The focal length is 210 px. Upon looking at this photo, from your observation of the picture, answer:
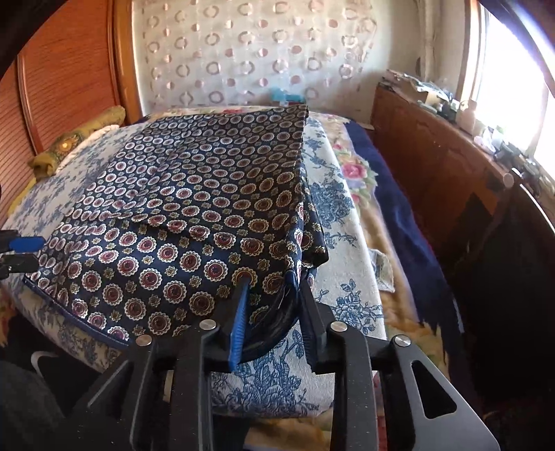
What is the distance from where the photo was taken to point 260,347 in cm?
10.0

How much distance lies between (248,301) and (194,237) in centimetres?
6.7

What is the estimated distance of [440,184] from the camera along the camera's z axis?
0.929 meters

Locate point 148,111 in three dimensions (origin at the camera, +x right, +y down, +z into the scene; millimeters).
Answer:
(-1393, -1328, 1844)

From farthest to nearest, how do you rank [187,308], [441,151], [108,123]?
[441,151] → [108,123] → [187,308]

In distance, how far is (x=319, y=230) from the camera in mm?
149

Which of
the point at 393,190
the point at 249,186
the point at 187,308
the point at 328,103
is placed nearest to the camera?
the point at 187,308

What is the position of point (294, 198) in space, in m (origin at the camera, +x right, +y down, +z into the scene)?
(0.017, -0.023, 0.157)

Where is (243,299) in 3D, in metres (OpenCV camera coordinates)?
(-0.013, 0.032, 0.094)

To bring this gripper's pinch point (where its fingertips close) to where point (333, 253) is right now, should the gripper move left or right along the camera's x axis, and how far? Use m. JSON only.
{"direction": "right", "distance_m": 0.048}

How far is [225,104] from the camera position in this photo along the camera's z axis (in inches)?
72.89

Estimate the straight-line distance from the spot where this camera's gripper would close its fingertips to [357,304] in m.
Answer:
0.060

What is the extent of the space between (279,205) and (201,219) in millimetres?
62

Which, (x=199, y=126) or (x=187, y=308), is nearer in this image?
(x=187, y=308)

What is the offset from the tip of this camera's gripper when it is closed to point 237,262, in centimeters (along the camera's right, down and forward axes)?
(-2.4, -1.5, 0.8)

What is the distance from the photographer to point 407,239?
508mm

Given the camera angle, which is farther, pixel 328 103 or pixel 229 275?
pixel 328 103

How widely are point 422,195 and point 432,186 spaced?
0.348ft

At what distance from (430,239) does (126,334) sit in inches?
55.08

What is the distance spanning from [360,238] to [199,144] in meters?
0.228

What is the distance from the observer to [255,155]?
0.764 ft

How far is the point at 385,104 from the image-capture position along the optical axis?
1.473 metres

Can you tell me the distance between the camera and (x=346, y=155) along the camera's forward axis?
85.7 centimetres

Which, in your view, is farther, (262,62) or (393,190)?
(262,62)

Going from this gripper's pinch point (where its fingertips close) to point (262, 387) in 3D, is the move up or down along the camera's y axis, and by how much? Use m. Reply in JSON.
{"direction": "down", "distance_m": 0.052}

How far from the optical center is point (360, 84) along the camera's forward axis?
157.1 centimetres

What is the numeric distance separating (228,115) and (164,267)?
265 millimetres
